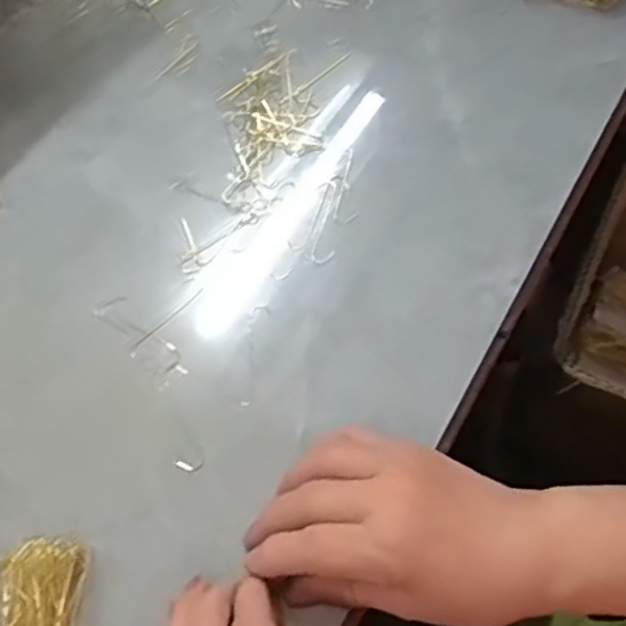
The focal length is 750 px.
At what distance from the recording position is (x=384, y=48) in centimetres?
56.0

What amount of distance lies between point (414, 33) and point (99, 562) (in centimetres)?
43.5

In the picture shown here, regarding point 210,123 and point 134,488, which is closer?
point 134,488

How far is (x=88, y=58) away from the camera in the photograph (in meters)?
0.581

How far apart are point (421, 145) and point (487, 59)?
0.102m

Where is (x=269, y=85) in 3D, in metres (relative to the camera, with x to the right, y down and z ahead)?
(-0.033, -0.172, 0.545)

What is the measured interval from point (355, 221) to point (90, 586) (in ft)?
0.843

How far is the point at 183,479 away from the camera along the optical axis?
41.0cm

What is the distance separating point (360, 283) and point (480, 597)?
7.42 inches

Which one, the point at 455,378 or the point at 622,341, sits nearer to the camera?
the point at 455,378

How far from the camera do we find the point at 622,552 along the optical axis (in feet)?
1.128

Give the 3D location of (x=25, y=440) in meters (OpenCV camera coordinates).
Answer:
(-0.162, 0.070, 0.426)

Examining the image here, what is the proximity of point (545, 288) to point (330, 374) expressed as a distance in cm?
16.0

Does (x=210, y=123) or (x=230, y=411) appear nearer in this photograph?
(x=230, y=411)

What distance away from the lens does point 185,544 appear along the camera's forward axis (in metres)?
0.393

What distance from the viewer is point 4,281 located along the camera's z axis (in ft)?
1.537

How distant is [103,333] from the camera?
453 mm

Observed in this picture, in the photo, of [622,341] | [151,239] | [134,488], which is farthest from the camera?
[622,341]

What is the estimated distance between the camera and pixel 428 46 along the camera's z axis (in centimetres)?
56.6

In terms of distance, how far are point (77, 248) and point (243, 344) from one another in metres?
0.134

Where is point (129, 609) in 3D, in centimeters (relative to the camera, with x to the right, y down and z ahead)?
(-9.1, 14.4, 38.3)

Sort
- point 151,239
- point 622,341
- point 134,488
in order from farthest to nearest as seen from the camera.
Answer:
point 622,341 → point 151,239 → point 134,488

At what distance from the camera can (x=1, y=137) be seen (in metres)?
0.544
